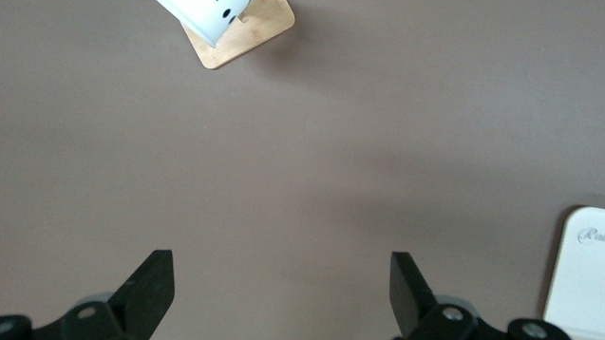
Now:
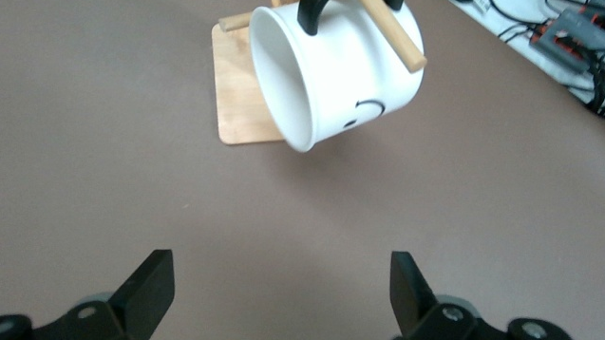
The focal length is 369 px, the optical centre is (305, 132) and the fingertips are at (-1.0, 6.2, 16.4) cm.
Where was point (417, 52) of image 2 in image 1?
out of view
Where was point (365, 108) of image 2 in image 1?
out of view
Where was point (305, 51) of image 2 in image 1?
out of view
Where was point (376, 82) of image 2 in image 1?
out of view
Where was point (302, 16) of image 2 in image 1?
out of view
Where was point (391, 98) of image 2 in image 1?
out of view
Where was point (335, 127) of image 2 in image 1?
[218, 22]
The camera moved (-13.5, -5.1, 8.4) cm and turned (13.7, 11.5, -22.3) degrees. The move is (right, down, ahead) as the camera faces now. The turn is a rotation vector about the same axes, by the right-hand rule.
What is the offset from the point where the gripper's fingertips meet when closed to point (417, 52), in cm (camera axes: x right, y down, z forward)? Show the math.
Same point in image 1: out of view, so can't triangulate
Estimated depth ≈ 16.7 cm
Right of the camera = (x - centre x) · depth / focal length = (417 - 305) · 16.7 / 369 = 5.1 cm
Down from the camera = (y - centre y) · depth / focal length = (52 - 132) · 16.7 / 369 = -3.6 cm
From the fingertips = (right, down, depth) - fingertips = (5.1, -3.6, 16.7) - (-1.0, 6.2, 16.4) = (6.1, -9.8, 0.3) cm
Between the fingers? no
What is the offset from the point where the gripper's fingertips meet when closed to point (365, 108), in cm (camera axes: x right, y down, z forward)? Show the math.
Same point in image 1: out of view, so can't triangulate
Estimated depth ≈ 22.9 cm
Right of the camera = (x - centre x) · depth / focal length = (365 - 305) · 22.9 / 369 = 3.7 cm
Down from the camera = (y - centre y) · depth / focal length = (108 - 132) · 22.9 / 369 = -1.5 cm
From the fingertips = (right, down, depth) - fingertips = (3.7, -1.5, 22.9) - (-1.0, 6.2, 16.4) = (4.7, -7.7, 6.5) cm
Between the fingers? no
